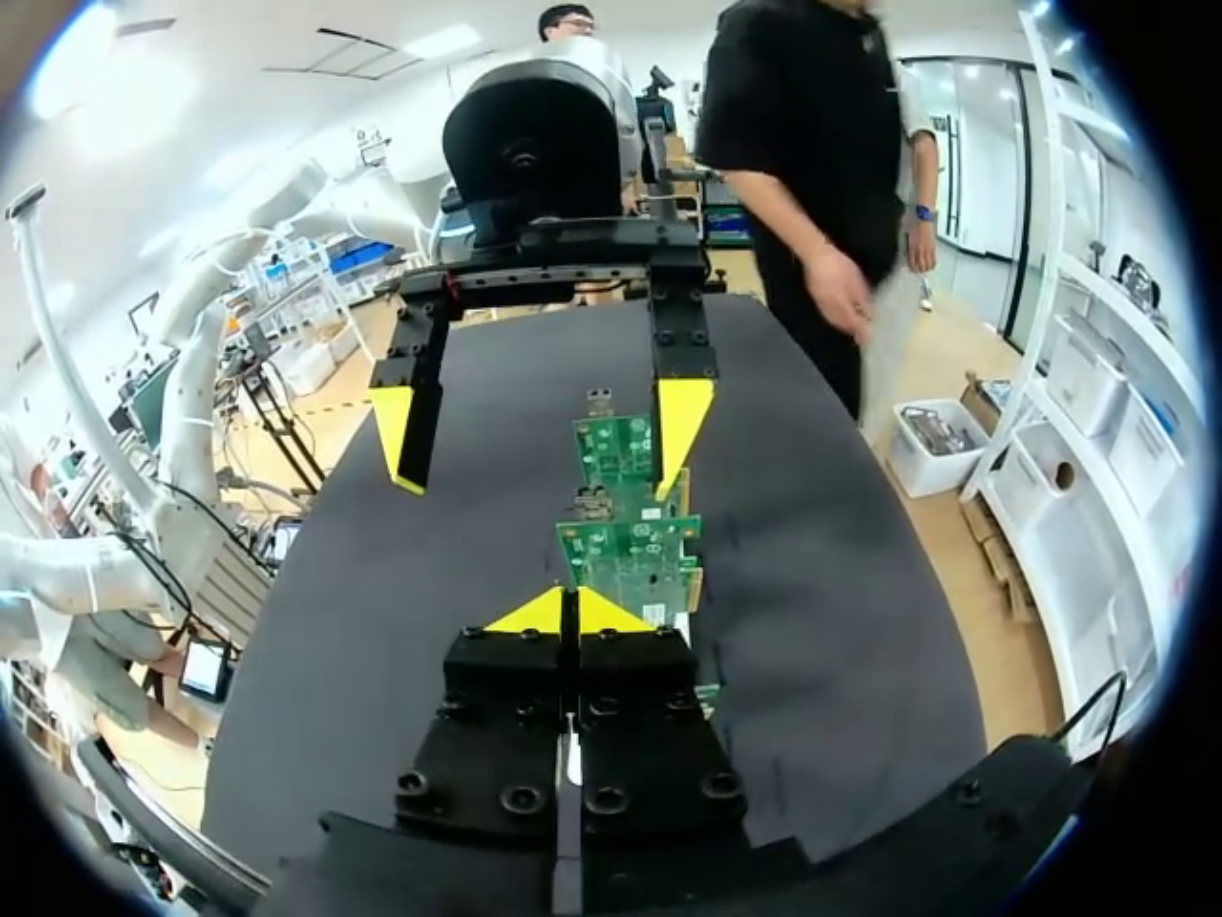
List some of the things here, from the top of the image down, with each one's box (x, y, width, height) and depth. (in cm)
1. cardboard box: [664, 134, 27, 34], 261.9 cm
2. white plastic bin: [275, 342, 61, 55], 240.0 cm
3. green circuit board: [558, 392, 145, 235], 18.6 cm

